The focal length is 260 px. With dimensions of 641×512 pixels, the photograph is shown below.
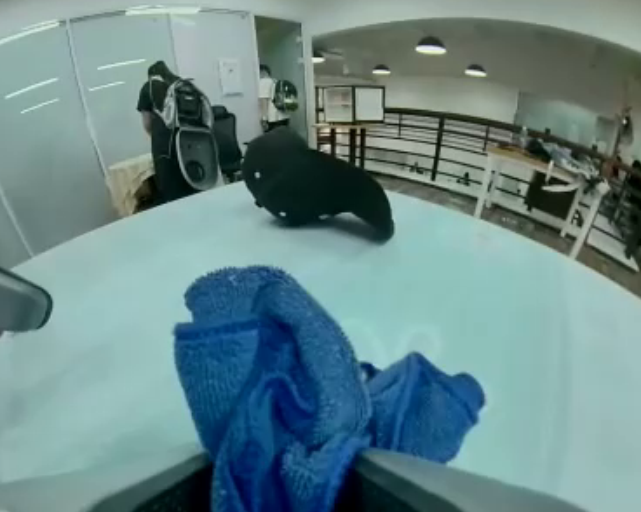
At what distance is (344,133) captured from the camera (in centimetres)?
396.3

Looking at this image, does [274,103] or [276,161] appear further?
[274,103]

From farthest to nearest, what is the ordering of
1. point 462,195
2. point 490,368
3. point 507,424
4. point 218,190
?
point 462,195 → point 218,190 → point 490,368 → point 507,424

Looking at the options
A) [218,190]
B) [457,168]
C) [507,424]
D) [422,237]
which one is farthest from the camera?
[457,168]

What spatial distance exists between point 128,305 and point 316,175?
0.278 m

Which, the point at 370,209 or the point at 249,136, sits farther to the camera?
the point at 249,136

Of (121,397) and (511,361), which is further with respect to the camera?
(511,361)

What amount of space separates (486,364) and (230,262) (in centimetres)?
30.9

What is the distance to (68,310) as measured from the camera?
0.781ft

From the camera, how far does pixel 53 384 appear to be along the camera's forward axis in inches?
5.89

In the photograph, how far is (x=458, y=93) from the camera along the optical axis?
491.2 cm

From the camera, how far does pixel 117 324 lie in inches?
8.85

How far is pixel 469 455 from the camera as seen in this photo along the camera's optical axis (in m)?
0.134

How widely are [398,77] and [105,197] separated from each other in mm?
6037

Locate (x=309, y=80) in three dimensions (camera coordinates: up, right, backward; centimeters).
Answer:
(265.8, -10.7, -377.4)

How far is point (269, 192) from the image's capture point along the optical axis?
1.212 feet

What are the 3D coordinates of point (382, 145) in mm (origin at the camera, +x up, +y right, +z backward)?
(1842, 1033, -4359)

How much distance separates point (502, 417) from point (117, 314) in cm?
38.4

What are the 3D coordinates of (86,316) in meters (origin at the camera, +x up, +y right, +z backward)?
(-0.059, -0.276, -0.233)

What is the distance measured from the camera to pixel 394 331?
0.769 ft

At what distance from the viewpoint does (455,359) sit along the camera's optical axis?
206mm

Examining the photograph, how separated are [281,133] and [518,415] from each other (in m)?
0.403

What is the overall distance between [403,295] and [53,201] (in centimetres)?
336.7
